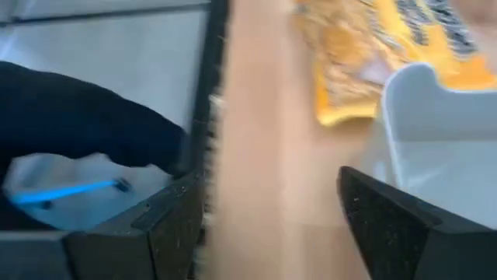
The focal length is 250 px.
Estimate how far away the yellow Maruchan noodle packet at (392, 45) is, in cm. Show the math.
Actual size ≈ 12.4 cm
Opposite edges: (314, 63), (466, 29)
Size in pixels = √((466 - 314)² + (63 - 29)²) = 156 px
Depth = focal length × actual size / size in pixels = 250 × 12.4 / 156 = 19.9 cm
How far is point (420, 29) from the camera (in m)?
0.20
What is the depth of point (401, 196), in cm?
7.7
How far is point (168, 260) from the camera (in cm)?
6.9
